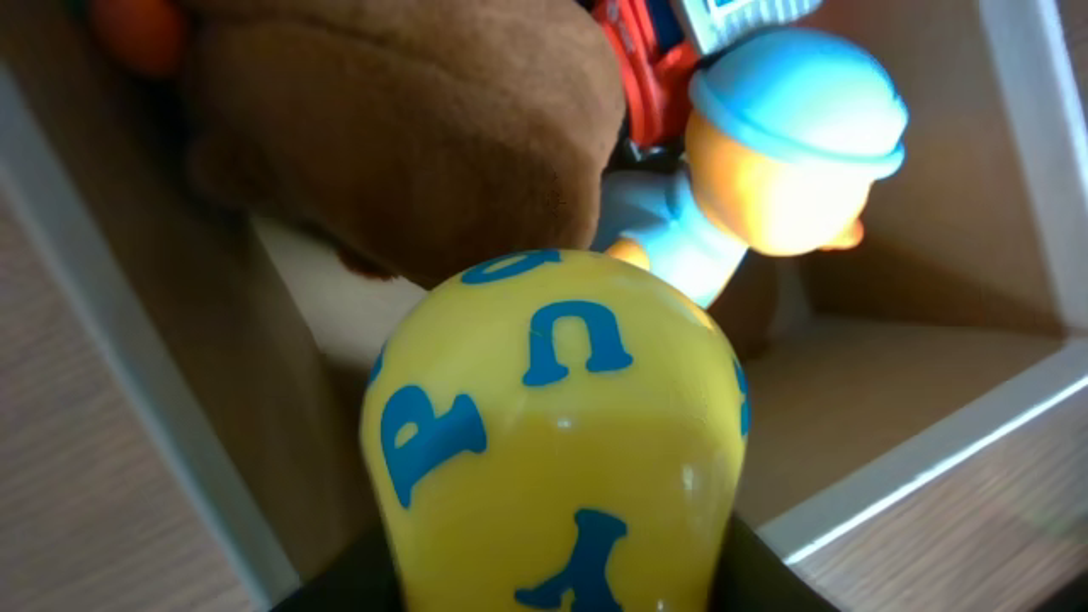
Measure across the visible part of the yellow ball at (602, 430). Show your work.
Real size: about 4.7 cm
Edge pixels: (362, 430), (743, 430)
Size in the image = 743 - 362 = 381 px
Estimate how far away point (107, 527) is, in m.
0.18
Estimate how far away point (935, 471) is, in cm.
12.1
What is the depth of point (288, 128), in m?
0.11
